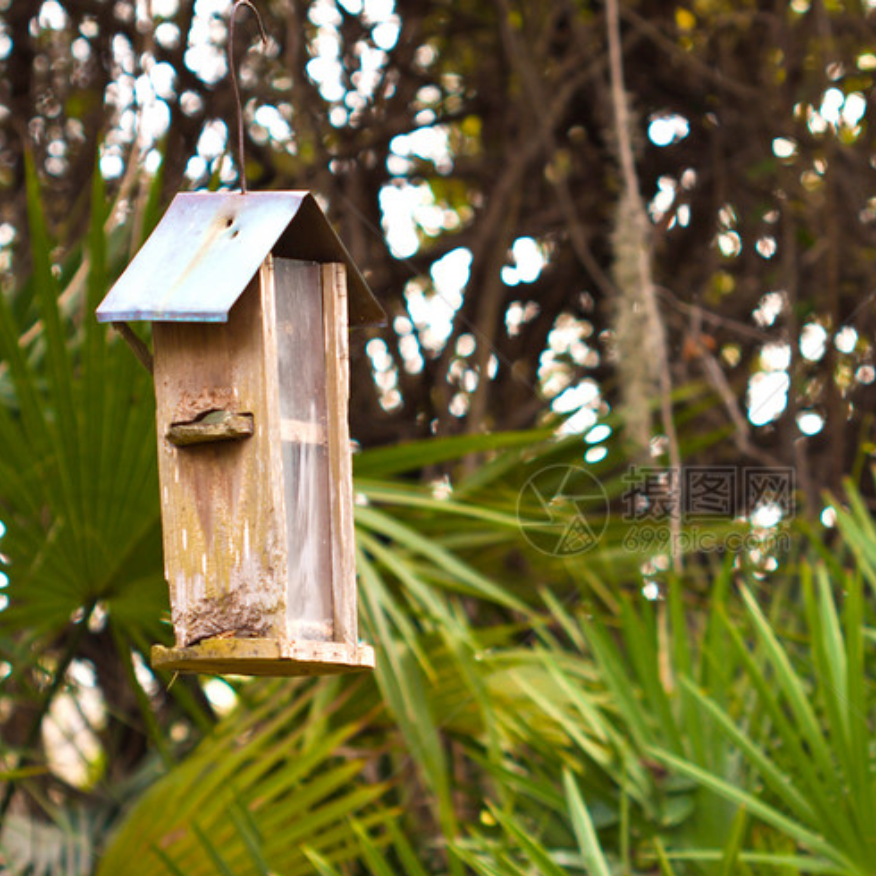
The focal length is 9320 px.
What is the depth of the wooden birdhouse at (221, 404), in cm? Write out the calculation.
Edge pixels: (242, 190), (242, 675)
Actual span: about 28.2 cm
Span in pixels = 675 - 190 = 485 px
Depth = focal length * actual span / span in pixels = 9320 * 28.2 / 485 = 541.9 cm
